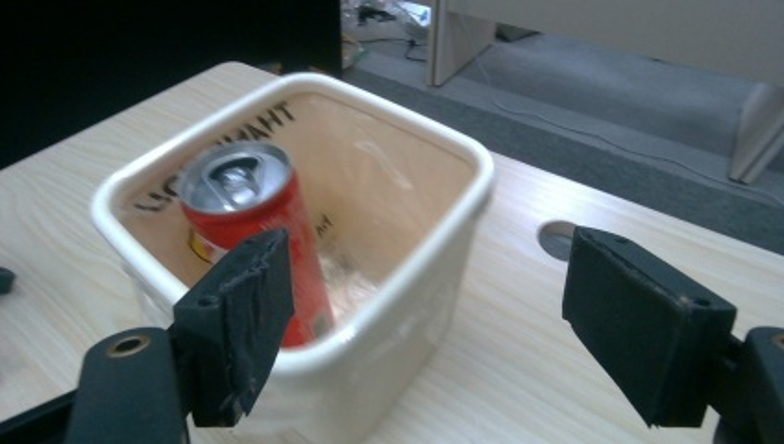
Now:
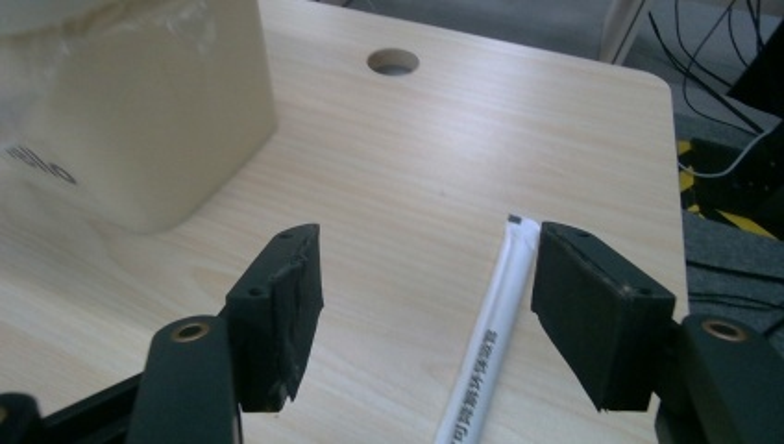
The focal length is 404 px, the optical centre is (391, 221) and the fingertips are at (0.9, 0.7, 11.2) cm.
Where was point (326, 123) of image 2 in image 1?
[499, 321]
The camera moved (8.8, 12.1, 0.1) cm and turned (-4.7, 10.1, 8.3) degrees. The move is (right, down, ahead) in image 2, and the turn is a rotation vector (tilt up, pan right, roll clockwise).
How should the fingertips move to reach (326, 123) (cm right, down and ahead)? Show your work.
In image 1: (499, 321)
Lens distortion: small
Without the rotation = (499, 321) rotated by (4.7, -10.1, -8.3) degrees = (435, 273)
Disparity in y = 273 − 123 = 150 px
Pixels from centre = 273 − 221 = 52 px
Depth = (focal length × move down − pixels from centre × move ahead) ÷ disparity = (404 × 12.1 − 52 × 0.1) ÷ 150 = (4888.4 − 5.2) ÷ 150 = 4883.2 ÷ 150 = 32.6 cm
Right of the camera = (x − centre x) × depth ÷ focal length = (326 − 391) × 32.6 ÷ 404 = -5.2 cm
Down from the camera = (y − centre y) × depth ÷ focal length = (123 − 221) × 32.6 ÷ 404 = -7.9 cm
From the fingertips = (right, down, depth) − fingertips = (-5.2, -7.9, 32.6) − (0.9, 0.7, 11.2) = (-6.1, -8.6, 21.4) cm
Between the fingers? no
